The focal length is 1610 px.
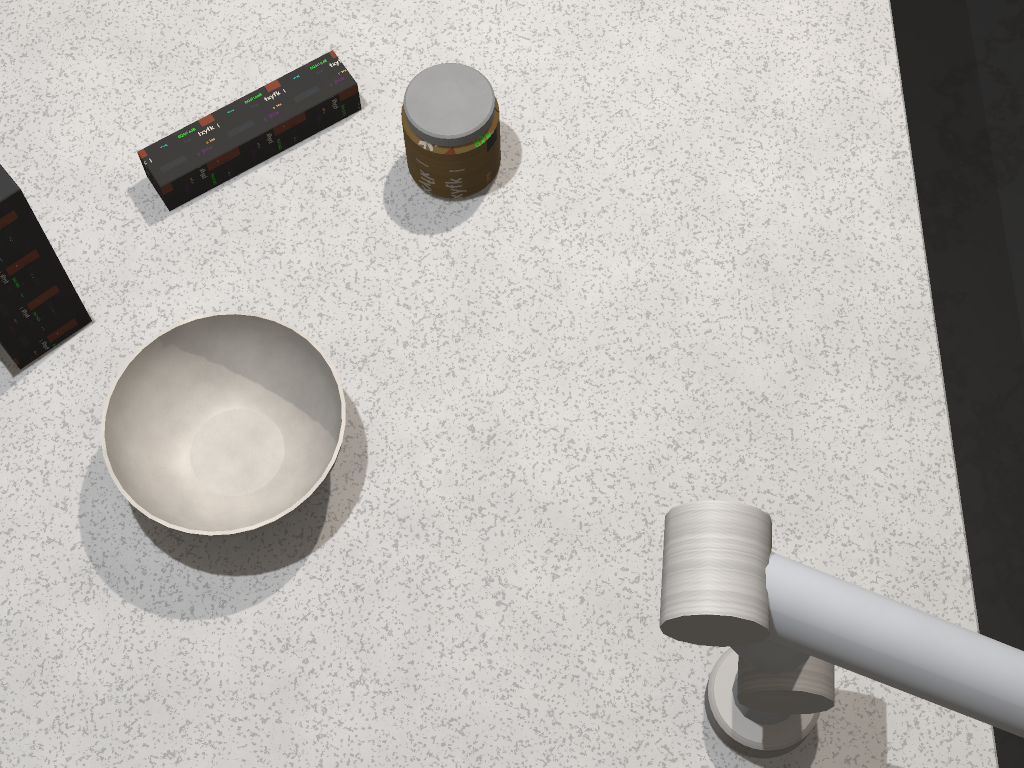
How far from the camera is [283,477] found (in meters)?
1.279

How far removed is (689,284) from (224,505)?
16.73 inches

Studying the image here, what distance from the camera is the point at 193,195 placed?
139.2cm

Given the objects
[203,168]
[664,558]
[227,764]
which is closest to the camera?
[664,558]

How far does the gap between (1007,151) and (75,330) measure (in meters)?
1.402

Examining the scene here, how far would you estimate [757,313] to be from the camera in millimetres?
1342

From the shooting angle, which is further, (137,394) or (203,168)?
(203,168)

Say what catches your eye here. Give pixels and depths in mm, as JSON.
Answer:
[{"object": "jar", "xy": [451, 130], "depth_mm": 1310}, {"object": "box", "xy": [250, 130], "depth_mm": 1378}]

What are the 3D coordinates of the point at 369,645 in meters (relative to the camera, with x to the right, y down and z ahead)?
(-0.108, 0.199, 1.226)

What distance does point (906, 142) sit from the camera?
1411 millimetres

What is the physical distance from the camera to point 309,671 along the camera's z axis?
1.218 m

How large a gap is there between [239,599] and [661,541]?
33.0 cm

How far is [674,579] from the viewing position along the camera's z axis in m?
0.925

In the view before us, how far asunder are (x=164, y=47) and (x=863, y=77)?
0.632 meters

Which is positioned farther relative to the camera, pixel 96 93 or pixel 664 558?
pixel 96 93

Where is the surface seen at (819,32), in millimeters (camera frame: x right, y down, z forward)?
(279, -319, 1463)

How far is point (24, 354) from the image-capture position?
1316 mm

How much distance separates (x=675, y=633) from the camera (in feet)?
3.087
